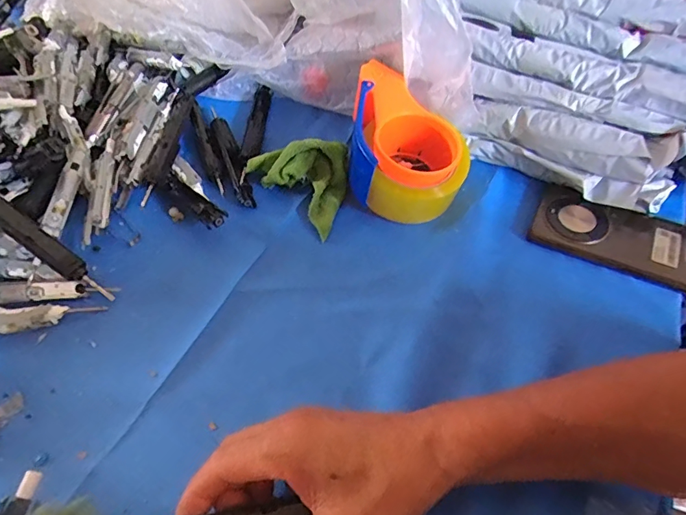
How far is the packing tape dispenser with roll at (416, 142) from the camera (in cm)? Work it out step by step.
Edges: (400, 73), (400, 223)
Actual span ~ 14.7 cm
Span in pixels = 223 - 73 = 150 px
Focal length ~ 450 px
Distance from the camera = focal length * actual span / span in pixels = 450 * 14.7 / 150 = 44.1 cm
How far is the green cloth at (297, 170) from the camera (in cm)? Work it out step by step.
Edges: (323, 140), (323, 242)
Actual span ~ 10.1 cm
Span in pixels = 242 - 140 = 102 px
Distance from the camera = focal length * actual span / span in pixels = 450 * 10.1 / 102 = 44.6 cm
